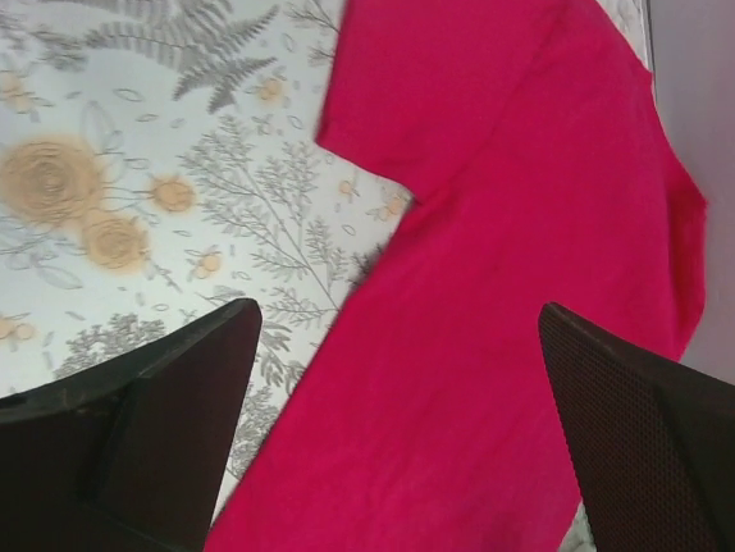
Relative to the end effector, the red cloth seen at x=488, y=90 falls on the right.
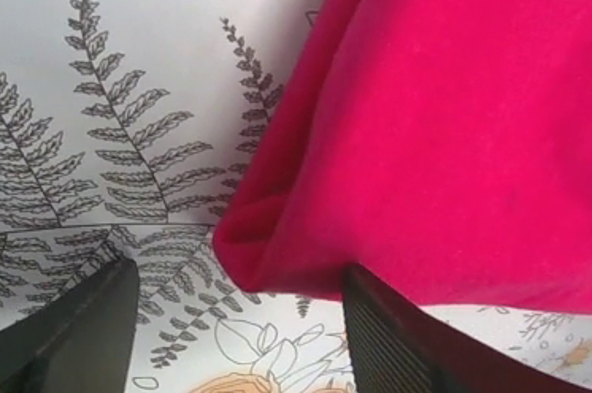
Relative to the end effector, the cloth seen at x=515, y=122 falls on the right.
